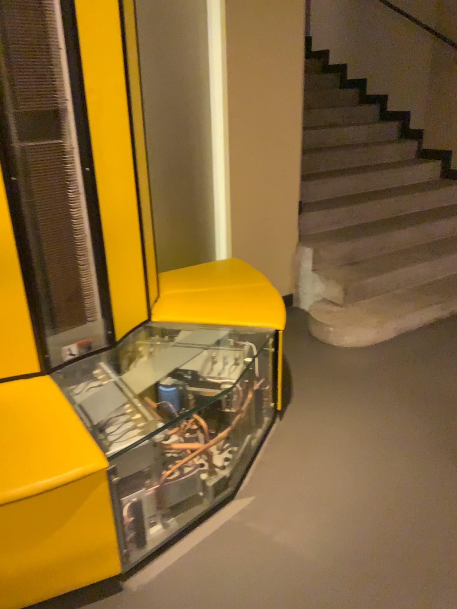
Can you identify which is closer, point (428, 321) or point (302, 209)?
point (428, 321)

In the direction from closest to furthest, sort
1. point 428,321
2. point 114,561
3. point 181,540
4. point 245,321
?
point 114,561 → point 181,540 → point 245,321 → point 428,321

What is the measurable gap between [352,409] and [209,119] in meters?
1.82

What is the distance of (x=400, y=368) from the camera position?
2.77 meters

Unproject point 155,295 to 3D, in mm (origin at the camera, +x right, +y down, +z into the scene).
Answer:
(-350, -14, 2451)

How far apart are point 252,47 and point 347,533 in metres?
2.50

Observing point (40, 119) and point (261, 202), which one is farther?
point (261, 202)

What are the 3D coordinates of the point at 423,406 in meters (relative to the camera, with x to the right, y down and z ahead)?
(0.94, 0.52, 2.43)

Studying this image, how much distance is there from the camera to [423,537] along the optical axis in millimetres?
1730

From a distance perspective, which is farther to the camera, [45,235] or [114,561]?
[45,235]

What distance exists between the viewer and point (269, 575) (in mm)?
1610

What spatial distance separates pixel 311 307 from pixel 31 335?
6.07ft

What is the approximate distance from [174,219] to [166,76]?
31.2 inches

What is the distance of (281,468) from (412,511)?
0.51m

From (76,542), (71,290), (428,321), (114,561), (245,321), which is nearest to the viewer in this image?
(76,542)

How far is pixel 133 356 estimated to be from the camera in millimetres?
2123

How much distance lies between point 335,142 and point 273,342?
312 cm

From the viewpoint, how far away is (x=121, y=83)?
6.12 feet

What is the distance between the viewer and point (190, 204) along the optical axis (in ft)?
10.3

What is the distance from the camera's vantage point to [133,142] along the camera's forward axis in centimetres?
196

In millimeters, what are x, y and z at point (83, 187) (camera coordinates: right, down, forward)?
(-505, -385, 1785)

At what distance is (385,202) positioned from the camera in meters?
4.12

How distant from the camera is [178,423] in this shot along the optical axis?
1.86m
